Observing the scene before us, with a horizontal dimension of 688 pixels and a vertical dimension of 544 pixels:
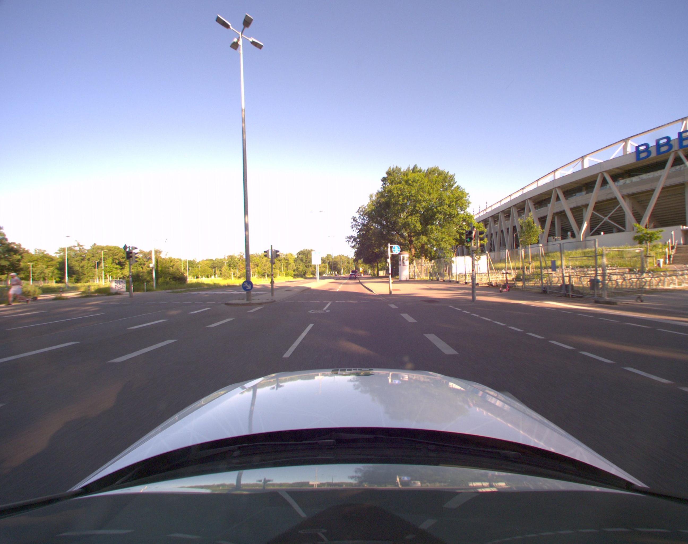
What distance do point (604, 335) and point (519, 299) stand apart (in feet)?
22.1

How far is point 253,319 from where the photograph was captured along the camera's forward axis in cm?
871

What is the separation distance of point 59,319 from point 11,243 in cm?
2244

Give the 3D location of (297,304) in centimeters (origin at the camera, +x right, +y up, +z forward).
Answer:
(-259, -168, 1300)

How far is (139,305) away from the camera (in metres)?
13.5

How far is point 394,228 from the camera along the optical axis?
172ft

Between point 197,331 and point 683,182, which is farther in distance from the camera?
point 683,182

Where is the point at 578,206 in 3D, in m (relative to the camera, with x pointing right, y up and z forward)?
(61.84, 16.99, 69.27)

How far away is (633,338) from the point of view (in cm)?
509

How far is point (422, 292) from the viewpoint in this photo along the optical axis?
17.7 metres

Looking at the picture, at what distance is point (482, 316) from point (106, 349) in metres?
9.61

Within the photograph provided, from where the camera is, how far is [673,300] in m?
10.4

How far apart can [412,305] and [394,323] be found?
415cm

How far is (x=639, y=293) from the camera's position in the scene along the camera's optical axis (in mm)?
12685

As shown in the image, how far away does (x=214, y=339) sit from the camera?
6140 mm

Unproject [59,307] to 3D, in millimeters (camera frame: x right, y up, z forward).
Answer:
(-14827, -1865, 13213)

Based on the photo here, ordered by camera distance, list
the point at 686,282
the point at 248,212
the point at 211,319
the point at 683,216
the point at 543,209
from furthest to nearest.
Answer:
the point at 543,209, the point at 683,216, the point at 686,282, the point at 248,212, the point at 211,319

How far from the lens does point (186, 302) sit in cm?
1494

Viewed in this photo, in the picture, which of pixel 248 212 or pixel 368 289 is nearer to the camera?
pixel 248 212

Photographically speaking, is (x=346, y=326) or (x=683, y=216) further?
(x=683, y=216)

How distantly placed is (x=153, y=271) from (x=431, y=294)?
31.8 metres

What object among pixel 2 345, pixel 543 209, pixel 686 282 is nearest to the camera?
pixel 2 345

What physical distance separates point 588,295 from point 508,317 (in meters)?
8.94
